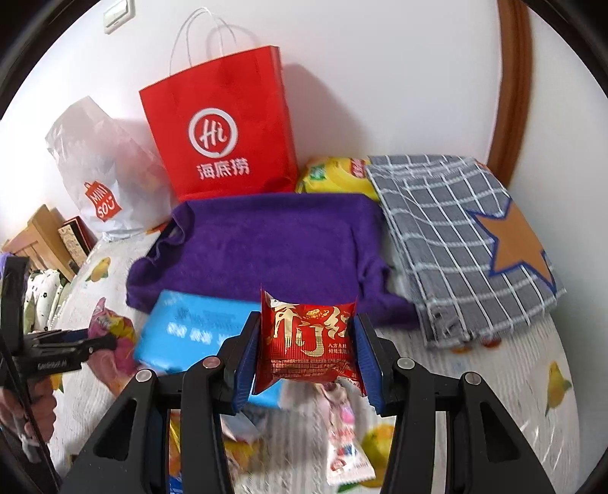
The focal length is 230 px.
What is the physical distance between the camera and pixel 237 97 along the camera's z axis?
256mm

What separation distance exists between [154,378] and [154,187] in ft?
1.396

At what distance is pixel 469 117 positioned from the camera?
0.340 metres

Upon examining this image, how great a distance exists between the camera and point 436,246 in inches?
10.21

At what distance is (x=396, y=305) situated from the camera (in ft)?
0.723

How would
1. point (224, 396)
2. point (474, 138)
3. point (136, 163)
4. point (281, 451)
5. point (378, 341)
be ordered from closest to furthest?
point (224, 396) → point (378, 341) → point (281, 451) → point (136, 163) → point (474, 138)

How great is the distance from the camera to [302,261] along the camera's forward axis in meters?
0.303

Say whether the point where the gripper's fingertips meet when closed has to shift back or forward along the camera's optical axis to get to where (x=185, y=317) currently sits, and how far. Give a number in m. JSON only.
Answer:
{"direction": "forward", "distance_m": 0.061}

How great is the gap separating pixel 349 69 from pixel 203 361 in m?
0.453

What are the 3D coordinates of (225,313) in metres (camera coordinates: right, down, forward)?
(-0.073, 0.048, 0.192)

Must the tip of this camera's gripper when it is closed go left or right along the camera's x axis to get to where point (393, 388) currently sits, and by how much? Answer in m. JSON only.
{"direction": "right", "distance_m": 0.027}

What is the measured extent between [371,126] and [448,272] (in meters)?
0.315

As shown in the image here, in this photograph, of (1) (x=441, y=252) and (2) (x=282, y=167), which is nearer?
(1) (x=441, y=252)

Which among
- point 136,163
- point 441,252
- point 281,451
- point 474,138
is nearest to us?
point 281,451

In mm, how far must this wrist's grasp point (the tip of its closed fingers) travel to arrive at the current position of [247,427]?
113

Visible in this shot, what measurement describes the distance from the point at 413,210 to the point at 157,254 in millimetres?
382

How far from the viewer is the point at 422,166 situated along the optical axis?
0.358 metres

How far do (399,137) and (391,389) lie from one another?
466 millimetres

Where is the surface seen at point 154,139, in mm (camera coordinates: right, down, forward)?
(-259, -201, 293)

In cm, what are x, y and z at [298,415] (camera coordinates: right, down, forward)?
(-1.0, 14.2, 17.9)

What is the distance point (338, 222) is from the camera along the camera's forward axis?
348mm

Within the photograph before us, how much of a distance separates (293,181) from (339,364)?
0.328 metres

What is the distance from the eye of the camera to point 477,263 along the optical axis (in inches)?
9.79

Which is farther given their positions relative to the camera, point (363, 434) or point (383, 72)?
point (383, 72)

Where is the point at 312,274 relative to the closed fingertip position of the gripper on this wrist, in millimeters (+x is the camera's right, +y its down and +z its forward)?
(4, -17, 158)

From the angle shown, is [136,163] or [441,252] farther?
[136,163]

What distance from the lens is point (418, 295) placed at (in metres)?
0.231
